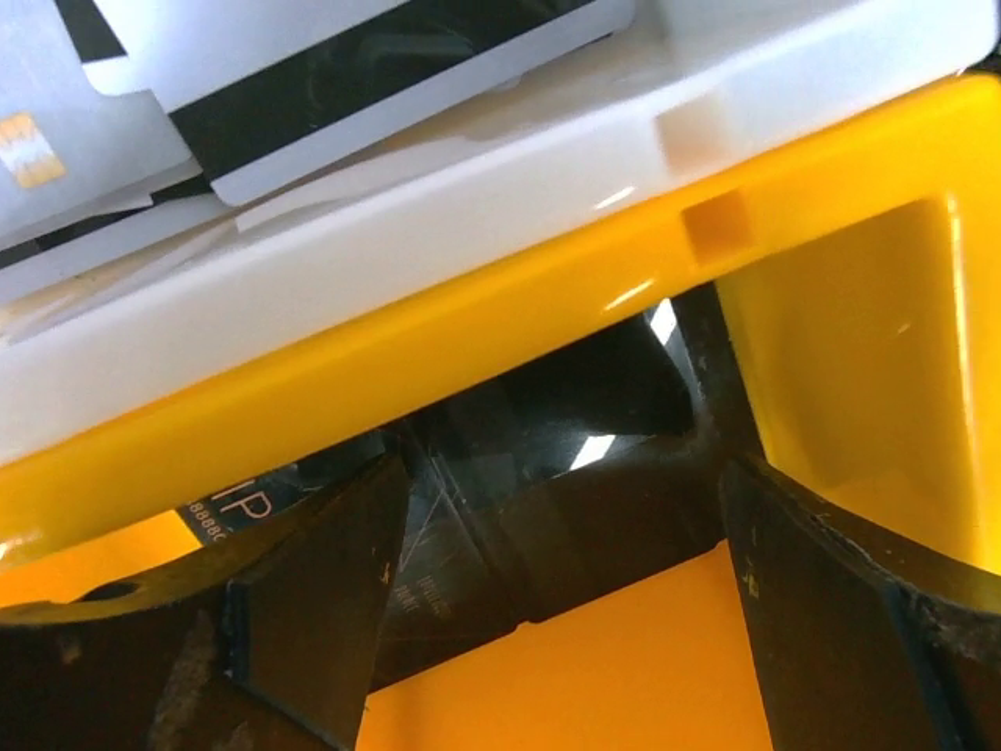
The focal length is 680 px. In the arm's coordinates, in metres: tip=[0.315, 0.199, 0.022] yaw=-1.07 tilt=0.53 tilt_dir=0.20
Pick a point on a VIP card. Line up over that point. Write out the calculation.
VIP card: pixel (19, 144)
Spot straight below the gripper: (555, 443)
Offset right in the image ≈ -0.094 m
Offset up in the image ≈ 0.068 m
Image right, in the arm's axes = (cos(yaw), sin(yaw)) = (cos(-1.07), sin(-1.07)) = (0.480, -0.877)
Image up, in the arm's axes = (-sin(yaw), cos(yaw)) = (0.877, 0.480)
Move = offset right * image right + offset up * image up = -0.094 * (0.480, -0.877) + 0.068 * (0.877, 0.480) = (0.015, 0.115) m
Target = tip + move = (0.315, 0.199) + (0.015, 0.115) = (0.330, 0.314) m
Length of the move = sqrt(0.015^2 + 0.115^2) = 0.116 m
Already lined up (within 0.02 m)? 0.116 >= 0.02, so no
